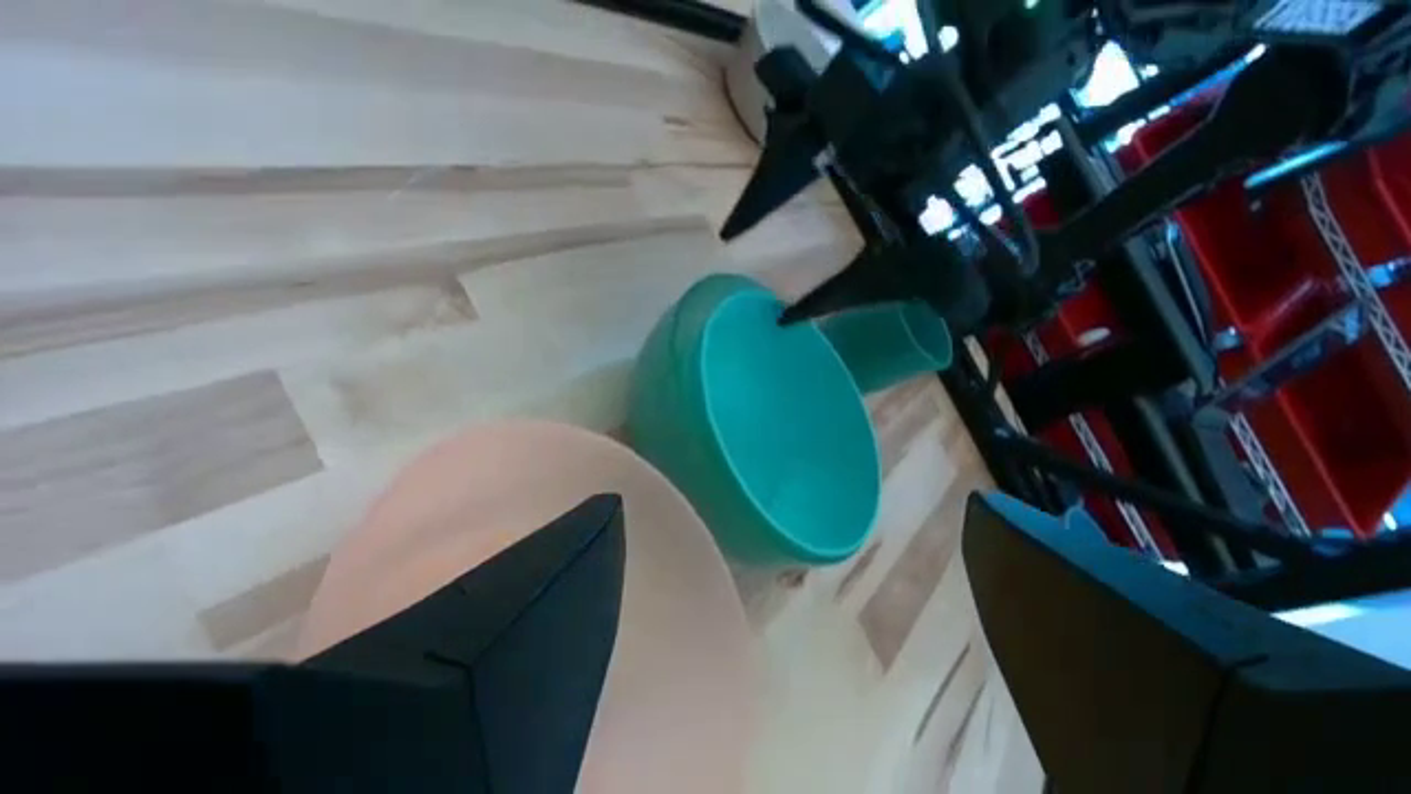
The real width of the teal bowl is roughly 163 millimeters.
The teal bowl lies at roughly 442 millimeters from the camera.
